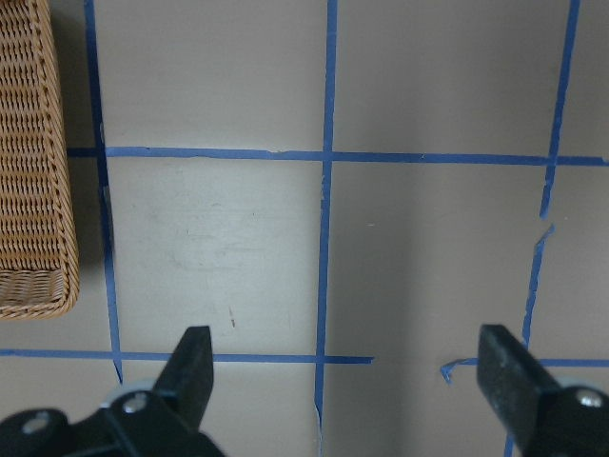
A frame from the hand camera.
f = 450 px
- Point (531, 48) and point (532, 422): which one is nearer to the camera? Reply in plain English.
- point (532, 422)
